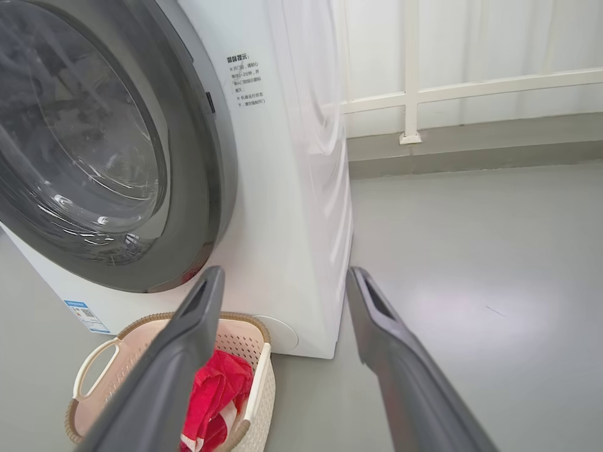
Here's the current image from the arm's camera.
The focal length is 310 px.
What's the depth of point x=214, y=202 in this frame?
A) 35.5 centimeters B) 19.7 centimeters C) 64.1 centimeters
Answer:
A) 35.5 centimeters
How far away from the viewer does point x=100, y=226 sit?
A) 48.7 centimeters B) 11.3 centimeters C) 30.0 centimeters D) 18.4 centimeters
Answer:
A) 48.7 centimeters
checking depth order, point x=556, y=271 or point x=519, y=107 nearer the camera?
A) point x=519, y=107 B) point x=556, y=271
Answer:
B) point x=556, y=271
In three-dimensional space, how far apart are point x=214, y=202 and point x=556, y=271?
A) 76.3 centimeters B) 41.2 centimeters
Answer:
A) 76.3 centimeters
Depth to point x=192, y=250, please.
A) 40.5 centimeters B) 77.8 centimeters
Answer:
A) 40.5 centimeters
